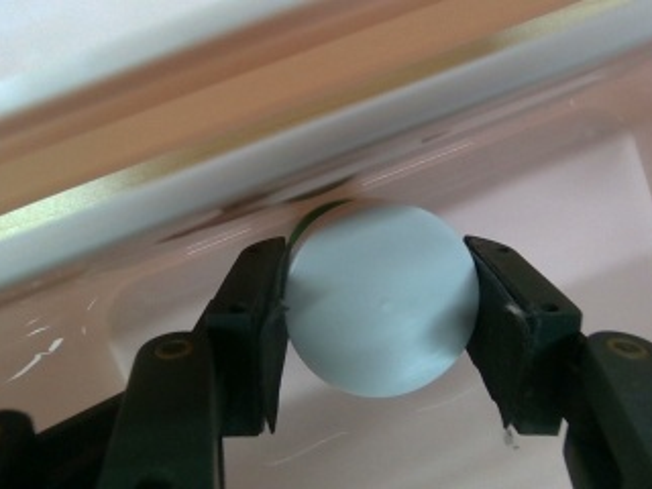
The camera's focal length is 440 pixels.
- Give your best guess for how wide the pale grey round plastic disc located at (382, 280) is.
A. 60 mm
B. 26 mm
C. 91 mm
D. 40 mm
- D
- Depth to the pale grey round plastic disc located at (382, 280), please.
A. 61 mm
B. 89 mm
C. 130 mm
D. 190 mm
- B
